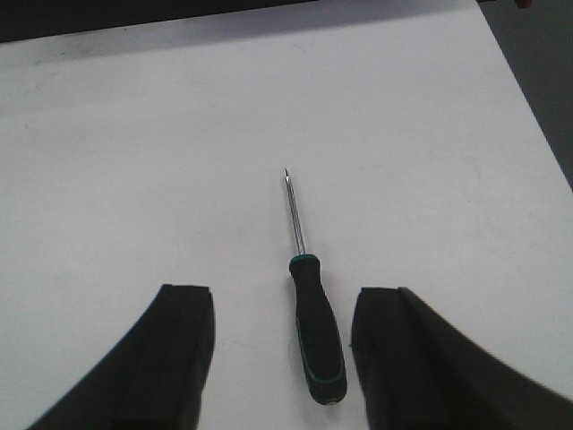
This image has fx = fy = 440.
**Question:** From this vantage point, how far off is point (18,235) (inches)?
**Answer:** 17 in

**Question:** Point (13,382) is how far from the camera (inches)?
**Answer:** 14 in

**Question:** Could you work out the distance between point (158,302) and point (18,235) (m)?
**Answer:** 0.40 m

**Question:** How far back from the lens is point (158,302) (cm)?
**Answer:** 10 cm

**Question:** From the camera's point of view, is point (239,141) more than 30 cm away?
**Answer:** Yes

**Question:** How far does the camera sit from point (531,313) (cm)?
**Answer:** 33 cm

